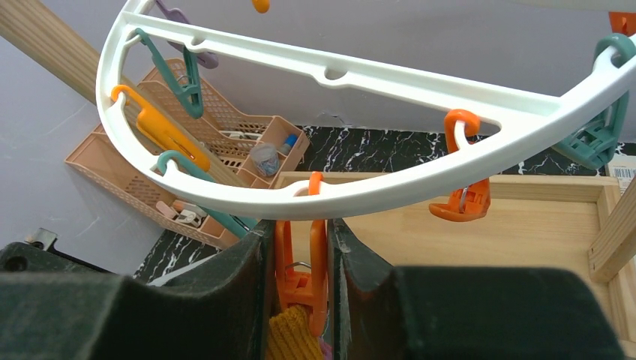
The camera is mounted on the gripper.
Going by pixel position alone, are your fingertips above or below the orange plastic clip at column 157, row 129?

In the 2D image, the fingertips are below the orange plastic clip at column 157, row 129.

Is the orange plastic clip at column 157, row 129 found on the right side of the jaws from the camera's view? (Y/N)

N

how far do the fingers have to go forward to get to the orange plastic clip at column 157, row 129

Only counting the approach direction, the orange plastic clip at column 157, row 129 is forward of the fingertip plane by 7.4 cm.

